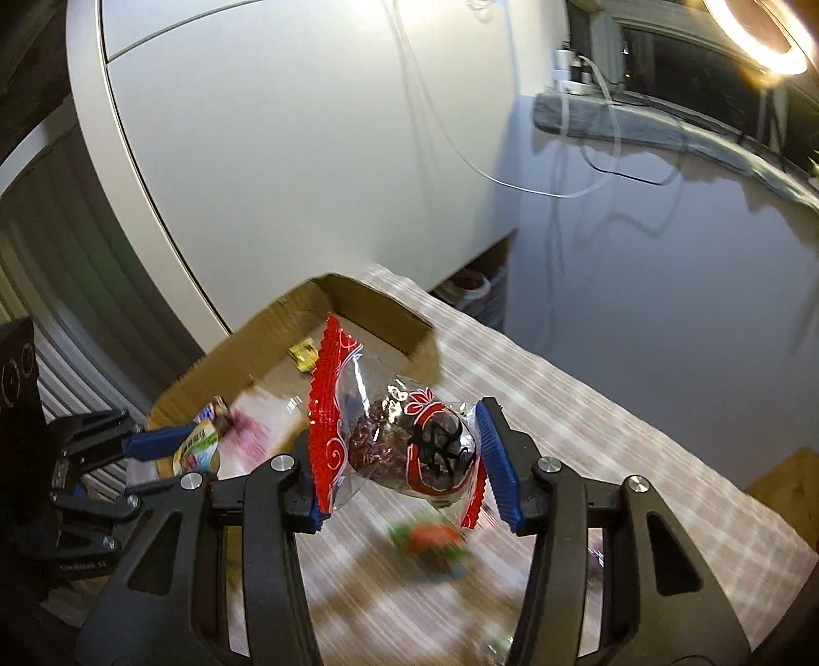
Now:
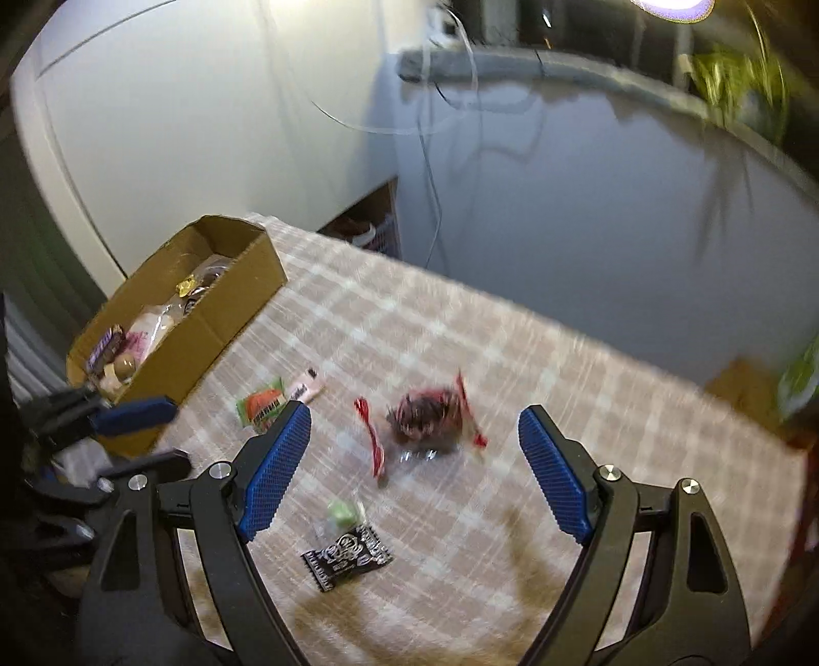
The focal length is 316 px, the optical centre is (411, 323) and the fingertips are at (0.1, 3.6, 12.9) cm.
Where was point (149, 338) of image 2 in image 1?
[273, 437]
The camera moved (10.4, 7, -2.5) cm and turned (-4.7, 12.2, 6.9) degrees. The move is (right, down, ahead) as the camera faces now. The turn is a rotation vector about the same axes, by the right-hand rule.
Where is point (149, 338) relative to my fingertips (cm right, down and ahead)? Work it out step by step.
In image 1: (273, 437)
Lens distortion: too large to triangulate
Depth ≈ 21.5 cm
Right of the camera ≈ -24.1 cm
Down from the camera ≈ 1.3 cm
From the fingertips = (right, down, depth) − fingertips = (-24.1, 1.3, 21.5) − (0.1, 3.6, 12.9) = (-24.2, -2.3, 8.6) cm
Would closing now pinch that exact spot? no
